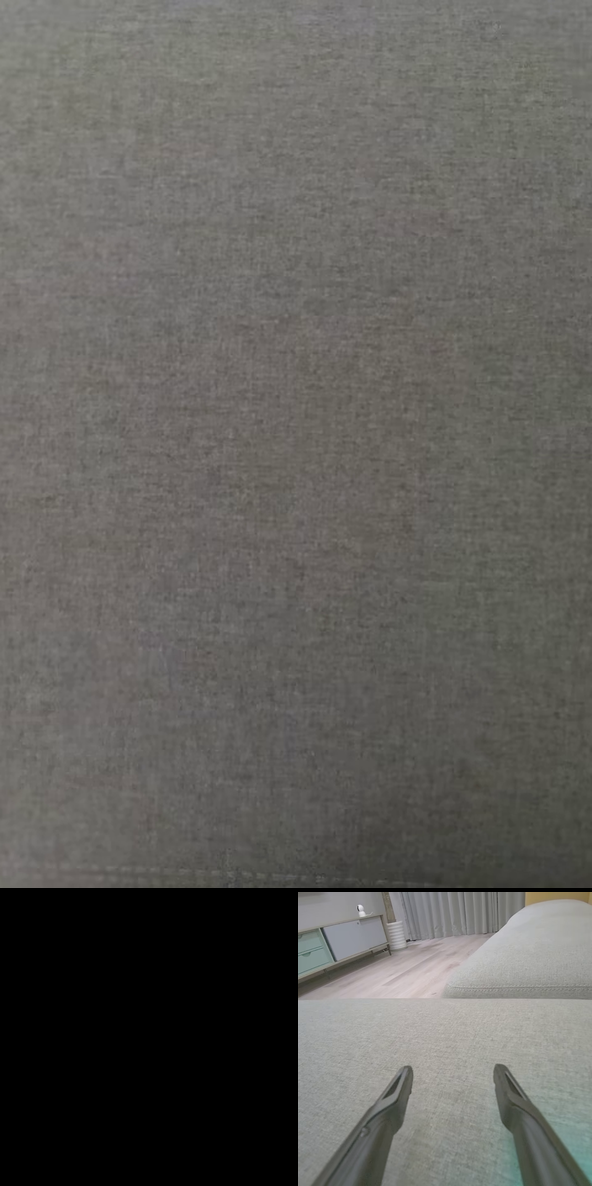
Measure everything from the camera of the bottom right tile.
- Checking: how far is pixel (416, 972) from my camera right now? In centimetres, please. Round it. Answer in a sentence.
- The z-distance from the camera to pixel (416, 972) is 191 centimetres.
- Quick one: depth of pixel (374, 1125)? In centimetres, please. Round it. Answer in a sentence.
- The estimated depth of pixel (374, 1125) from the camera is 7 centimetres.
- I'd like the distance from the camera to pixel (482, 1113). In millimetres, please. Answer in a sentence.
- The camera is separated from pixel (482, 1113) by 103 millimetres.
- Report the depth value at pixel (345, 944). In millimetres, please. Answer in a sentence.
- The distance from the camera to pixel (345, 944) is 2227 millimetres.
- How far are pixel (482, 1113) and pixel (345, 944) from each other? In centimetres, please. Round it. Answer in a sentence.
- Taking depth into account, pixel (482, 1113) and pixel (345, 944) are 260 centimetres apart.
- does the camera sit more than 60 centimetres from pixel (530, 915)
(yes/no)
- yes
